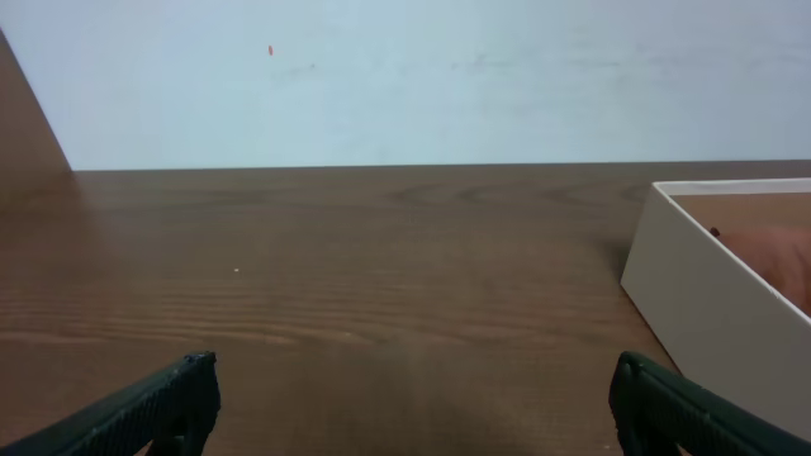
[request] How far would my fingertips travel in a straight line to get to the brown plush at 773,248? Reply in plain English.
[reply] Measured from the fingertips, the brown plush at 773,248 is 29.7 cm away.
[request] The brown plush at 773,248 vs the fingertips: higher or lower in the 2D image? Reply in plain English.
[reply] In the 2D image, the brown plush at 773,248 appears higher than the fingertips.
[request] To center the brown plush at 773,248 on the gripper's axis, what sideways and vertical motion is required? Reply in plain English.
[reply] To center the brown plush at 773,248 on the tool axis, the gripper moves 24.0 cm right and 5.7 cm down.
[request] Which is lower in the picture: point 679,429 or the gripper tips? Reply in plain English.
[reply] Point 679,429 is lower in the picture.
